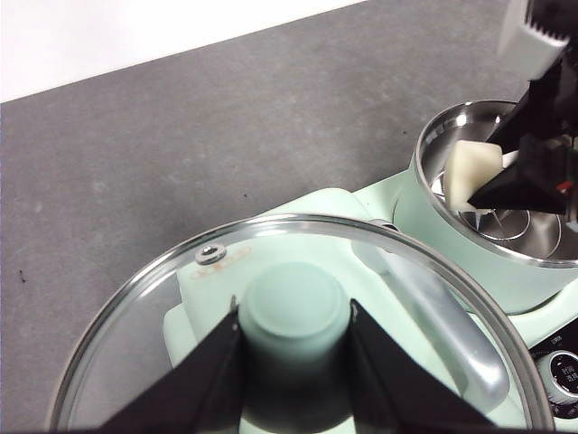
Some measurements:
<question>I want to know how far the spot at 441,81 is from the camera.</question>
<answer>approx. 58.1 centimetres</answer>
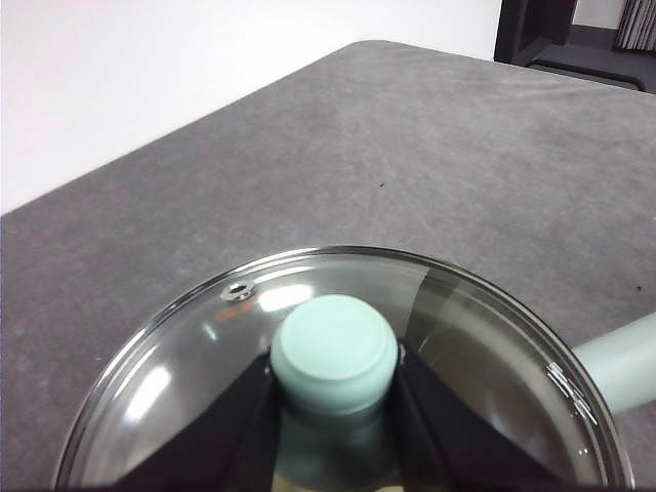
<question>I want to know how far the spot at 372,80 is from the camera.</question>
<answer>approx. 68.2 centimetres</answer>
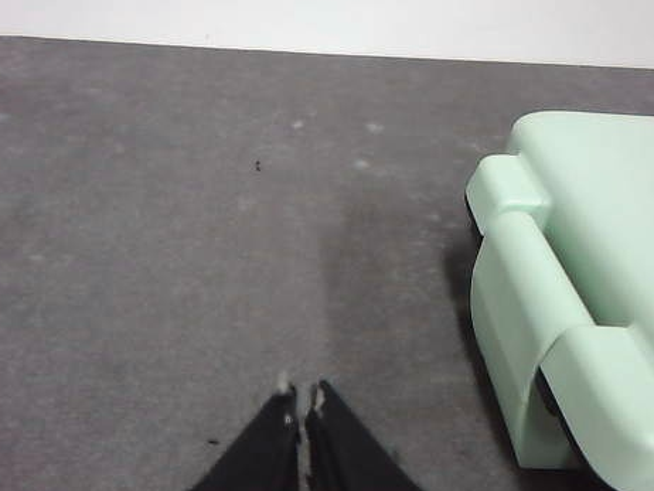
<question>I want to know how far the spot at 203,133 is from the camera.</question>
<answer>approx. 49.4 centimetres</answer>
